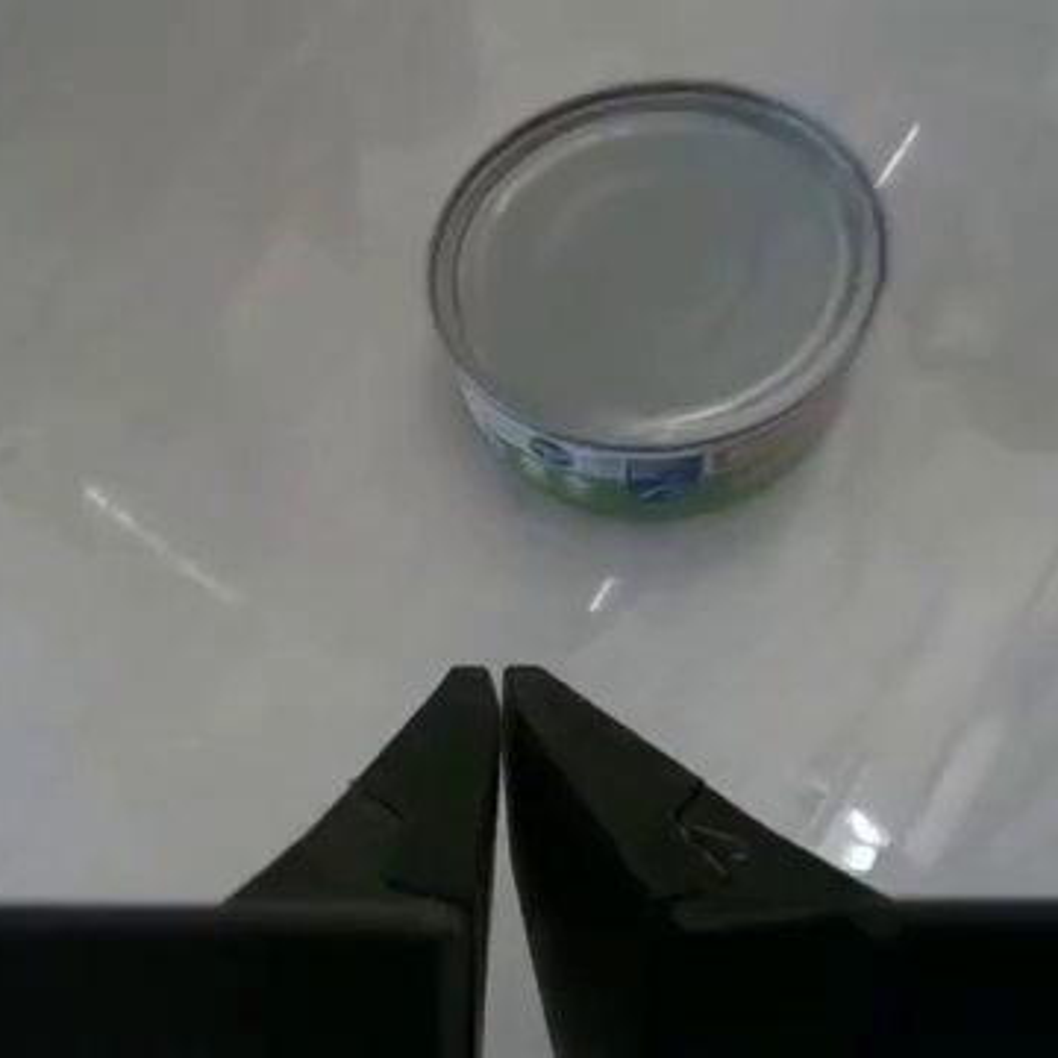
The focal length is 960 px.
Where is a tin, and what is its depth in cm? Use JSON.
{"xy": [659, 289], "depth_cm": 18.2}
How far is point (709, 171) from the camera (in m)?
0.187
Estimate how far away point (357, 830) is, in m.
0.067
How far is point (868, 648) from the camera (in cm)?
18.7
